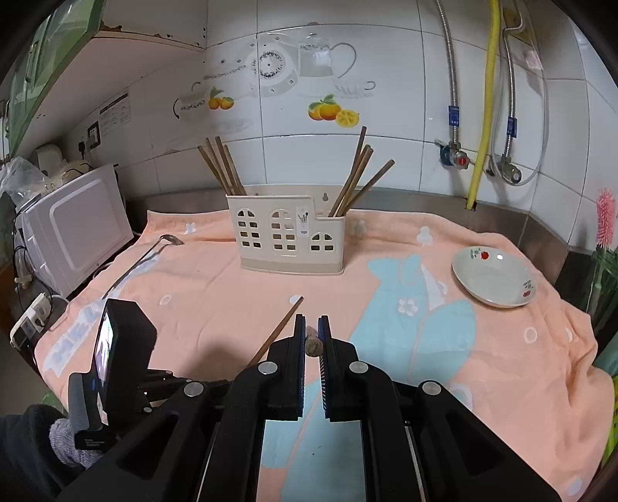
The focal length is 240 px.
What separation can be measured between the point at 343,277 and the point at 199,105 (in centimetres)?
49.4

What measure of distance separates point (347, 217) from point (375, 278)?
0.148 m

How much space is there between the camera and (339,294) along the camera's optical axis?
37.3 centimetres

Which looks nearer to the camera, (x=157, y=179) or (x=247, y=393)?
(x=247, y=393)

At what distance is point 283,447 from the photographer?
0.180 meters

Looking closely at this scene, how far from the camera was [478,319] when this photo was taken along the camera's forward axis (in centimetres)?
29.4

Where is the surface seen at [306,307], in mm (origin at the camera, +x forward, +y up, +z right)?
(351, -67, -3)

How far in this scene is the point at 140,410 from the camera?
0.115 metres

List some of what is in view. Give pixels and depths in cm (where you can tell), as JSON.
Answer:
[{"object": "metal ladle", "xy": [170, 239], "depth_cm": 50.0}, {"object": "white saucer", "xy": [494, 280], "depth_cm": 35.2}, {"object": "microwave", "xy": [77, 228]}]

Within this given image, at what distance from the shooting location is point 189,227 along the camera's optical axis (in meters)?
0.562

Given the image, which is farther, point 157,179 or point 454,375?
point 157,179

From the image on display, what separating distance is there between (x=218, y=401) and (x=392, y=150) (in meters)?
0.485

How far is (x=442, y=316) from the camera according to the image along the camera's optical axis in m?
0.313

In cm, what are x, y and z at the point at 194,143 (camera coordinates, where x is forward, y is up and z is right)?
(47.1, 28.5, -27.2)

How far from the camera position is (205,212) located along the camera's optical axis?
1.776 feet

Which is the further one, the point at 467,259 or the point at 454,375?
the point at 467,259

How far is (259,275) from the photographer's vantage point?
0.418 meters

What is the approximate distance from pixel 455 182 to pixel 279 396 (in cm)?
52.4
